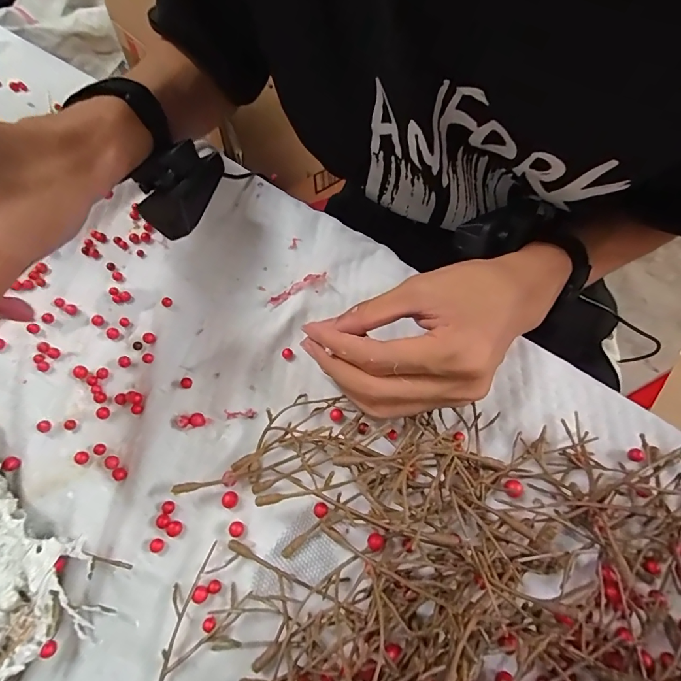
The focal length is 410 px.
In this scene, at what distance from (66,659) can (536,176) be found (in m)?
0.36

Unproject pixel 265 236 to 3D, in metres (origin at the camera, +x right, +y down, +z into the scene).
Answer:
(-0.061, -0.084, 0.332)

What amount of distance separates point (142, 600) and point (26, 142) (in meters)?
0.21

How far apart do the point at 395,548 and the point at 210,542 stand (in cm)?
9.6

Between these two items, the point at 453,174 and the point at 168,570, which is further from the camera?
the point at 453,174

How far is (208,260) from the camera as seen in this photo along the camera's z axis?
32.0 centimetres

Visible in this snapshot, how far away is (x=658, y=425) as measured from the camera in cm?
23.5

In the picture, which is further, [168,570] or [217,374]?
[217,374]

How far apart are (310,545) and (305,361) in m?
0.11

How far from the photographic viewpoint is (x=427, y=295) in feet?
0.72

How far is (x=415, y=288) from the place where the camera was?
22.6 cm

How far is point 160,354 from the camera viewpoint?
0.884 feet

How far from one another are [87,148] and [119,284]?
136 millimetres

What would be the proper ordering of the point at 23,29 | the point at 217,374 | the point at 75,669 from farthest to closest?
the point at 23,29
the point at 217,374
the point at 75,669

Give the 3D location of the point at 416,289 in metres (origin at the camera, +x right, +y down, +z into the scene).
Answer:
(0.042, -0.028, 0.225)

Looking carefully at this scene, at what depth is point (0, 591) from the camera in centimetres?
20.2

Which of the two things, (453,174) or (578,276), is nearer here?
(578,276)

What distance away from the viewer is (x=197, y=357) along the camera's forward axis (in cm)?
27.4

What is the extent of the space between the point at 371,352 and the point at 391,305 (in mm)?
37

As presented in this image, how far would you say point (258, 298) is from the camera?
0.983 feet

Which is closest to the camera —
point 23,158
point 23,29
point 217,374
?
point 23,158

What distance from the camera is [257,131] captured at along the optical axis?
0.56 m

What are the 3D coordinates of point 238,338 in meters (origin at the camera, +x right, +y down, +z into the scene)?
(-0.069, -0.001, 0.280)
